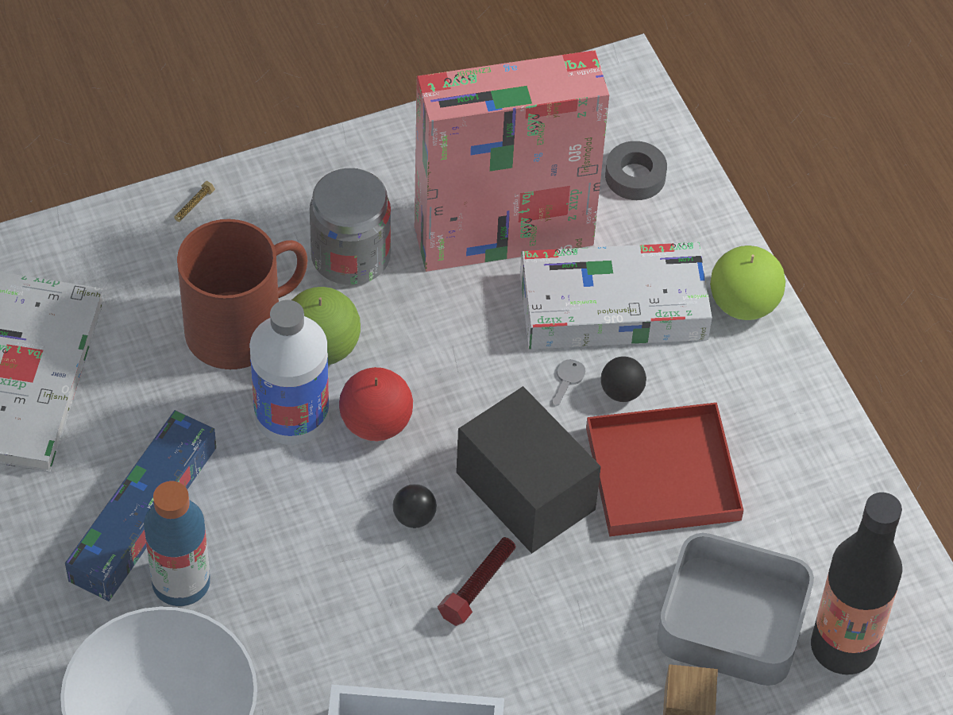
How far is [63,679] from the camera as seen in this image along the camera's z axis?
91.22 inches

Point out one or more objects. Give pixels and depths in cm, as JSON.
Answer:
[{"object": "bottle", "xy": [859, 590], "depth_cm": 228.8}, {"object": "jar", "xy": [350, 226], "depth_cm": 255.4}]

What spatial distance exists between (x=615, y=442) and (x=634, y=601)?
6.64 inches

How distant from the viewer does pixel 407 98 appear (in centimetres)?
383.6

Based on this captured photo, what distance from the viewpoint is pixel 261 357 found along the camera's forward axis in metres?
2.436

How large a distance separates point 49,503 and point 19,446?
0.061m

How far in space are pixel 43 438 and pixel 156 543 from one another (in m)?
0.216

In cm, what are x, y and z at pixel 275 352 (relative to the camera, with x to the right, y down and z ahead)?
(-17.8, -0.5, 242.7)

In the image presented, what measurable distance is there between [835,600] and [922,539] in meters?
0.197

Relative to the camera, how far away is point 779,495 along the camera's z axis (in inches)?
98.74

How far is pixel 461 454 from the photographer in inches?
97.44

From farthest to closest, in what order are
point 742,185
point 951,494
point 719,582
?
point 742,185
point 951,494
point 719,582

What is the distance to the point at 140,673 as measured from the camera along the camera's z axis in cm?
237.5

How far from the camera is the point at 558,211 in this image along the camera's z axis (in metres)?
2.609

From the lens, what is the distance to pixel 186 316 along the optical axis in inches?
99.96

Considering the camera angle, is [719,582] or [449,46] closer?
[719,582]

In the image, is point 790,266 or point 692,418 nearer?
point 692,418

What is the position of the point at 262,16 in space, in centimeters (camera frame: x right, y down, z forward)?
(-30.7, -49.0, 391.6)
